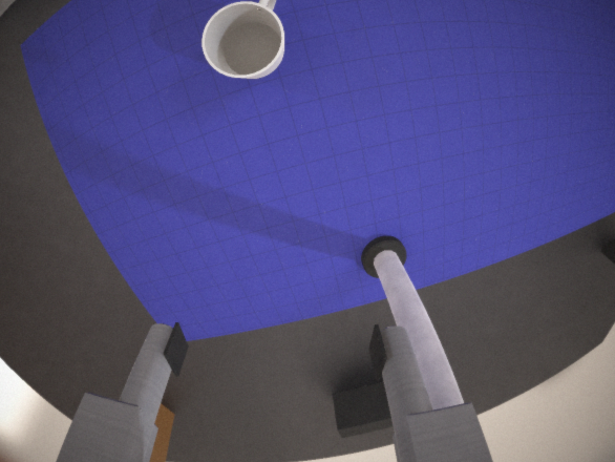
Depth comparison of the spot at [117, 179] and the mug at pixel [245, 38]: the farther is the spot at [117, 179].
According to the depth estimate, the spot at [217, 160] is 44.1 cm from the camera.
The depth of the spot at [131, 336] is 170.8 cm.
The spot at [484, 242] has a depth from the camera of 56.5 cm.
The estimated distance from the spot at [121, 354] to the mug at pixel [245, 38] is 238.0 cm.
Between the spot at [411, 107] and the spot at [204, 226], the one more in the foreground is the spot at [411, 107].
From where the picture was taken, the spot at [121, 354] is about 181.5 cm away.
